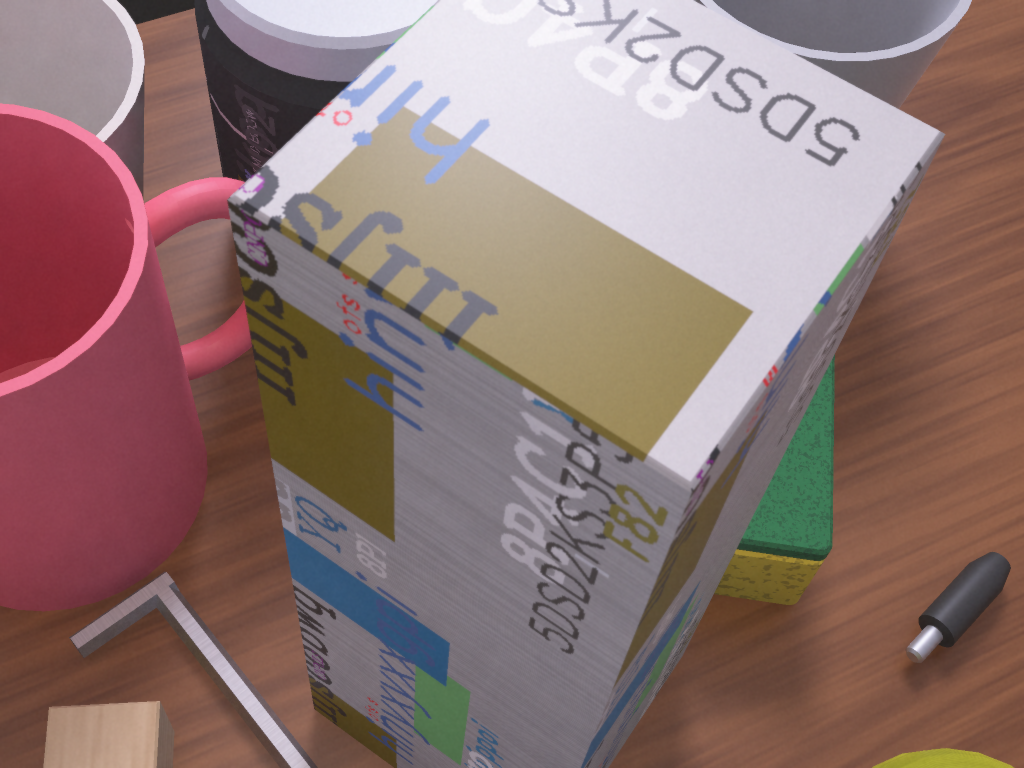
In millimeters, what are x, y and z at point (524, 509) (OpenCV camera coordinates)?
(2, 18, 197)

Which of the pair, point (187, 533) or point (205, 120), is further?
point (205, 120)

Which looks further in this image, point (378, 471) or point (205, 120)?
point (205, 120)

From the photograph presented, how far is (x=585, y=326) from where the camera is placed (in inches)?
6.89

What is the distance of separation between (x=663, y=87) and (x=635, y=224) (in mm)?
25

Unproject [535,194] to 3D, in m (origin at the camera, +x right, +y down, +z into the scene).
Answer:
(0.003, -0.025, 0.185)

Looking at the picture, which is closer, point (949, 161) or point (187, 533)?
point (187, 533)

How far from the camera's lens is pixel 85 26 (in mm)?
399

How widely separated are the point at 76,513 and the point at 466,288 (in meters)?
0.192

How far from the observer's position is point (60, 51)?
410mm

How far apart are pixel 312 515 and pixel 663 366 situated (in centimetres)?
10.1

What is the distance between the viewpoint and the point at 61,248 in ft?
1.199

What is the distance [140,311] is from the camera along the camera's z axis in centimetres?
30.6

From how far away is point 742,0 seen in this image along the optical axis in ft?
1.481

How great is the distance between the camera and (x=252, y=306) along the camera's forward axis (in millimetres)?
202

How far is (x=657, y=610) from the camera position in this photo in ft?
0.715

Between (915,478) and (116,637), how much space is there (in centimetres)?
23.3
